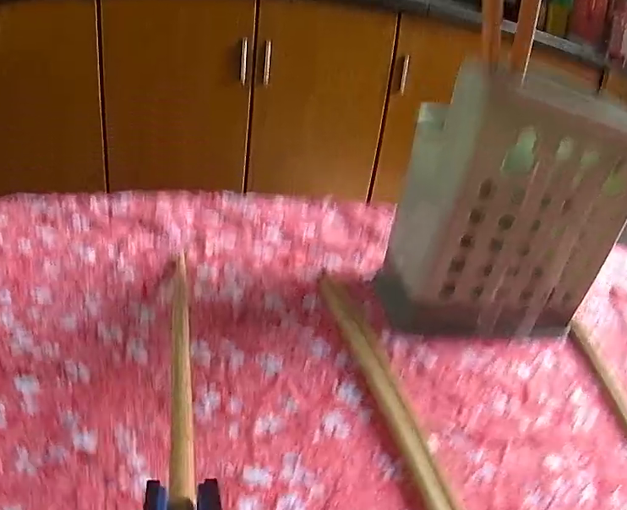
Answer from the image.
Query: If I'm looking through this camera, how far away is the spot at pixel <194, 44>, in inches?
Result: 47.3 inches
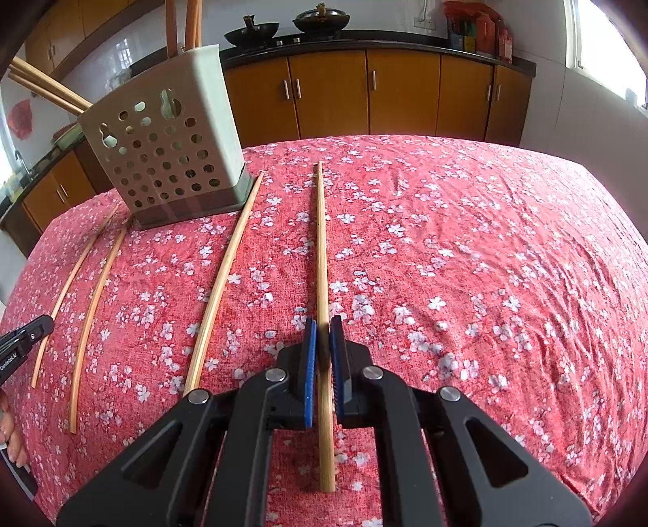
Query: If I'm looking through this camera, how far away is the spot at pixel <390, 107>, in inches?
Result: 44.5 inches
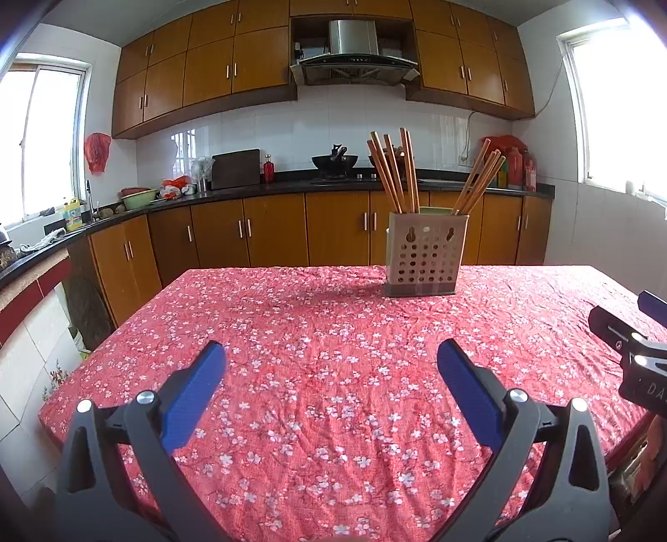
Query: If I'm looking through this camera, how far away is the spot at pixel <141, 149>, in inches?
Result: 69.6 inches
